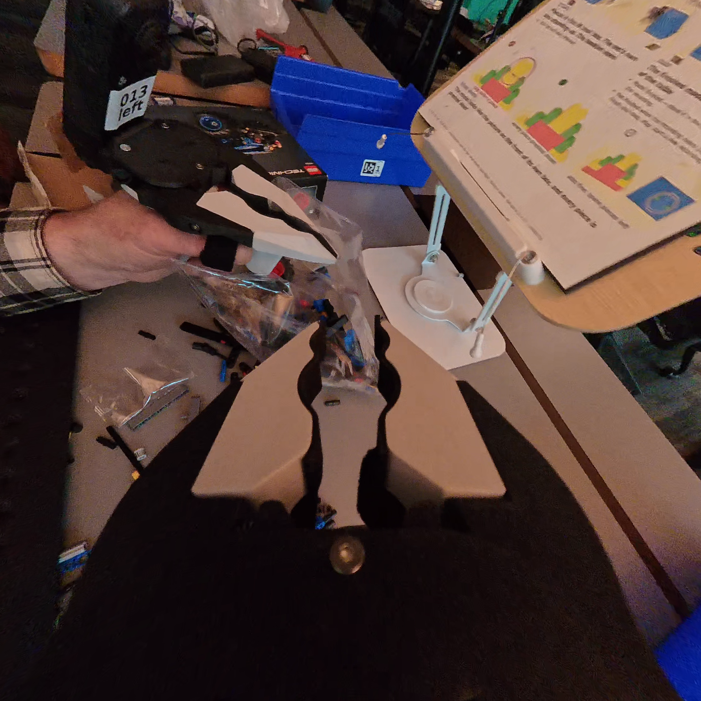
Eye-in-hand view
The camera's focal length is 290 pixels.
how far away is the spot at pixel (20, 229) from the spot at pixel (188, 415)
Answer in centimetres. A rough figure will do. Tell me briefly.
Around 18 cm, point to point.
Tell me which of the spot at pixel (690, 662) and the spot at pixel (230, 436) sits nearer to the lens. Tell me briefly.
Looks like the spot at pixel (230, 436).
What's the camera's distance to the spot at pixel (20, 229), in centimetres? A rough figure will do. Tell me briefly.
About 21 cm.
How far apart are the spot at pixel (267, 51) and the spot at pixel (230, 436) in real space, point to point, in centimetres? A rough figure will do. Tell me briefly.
Just about 88 cm.
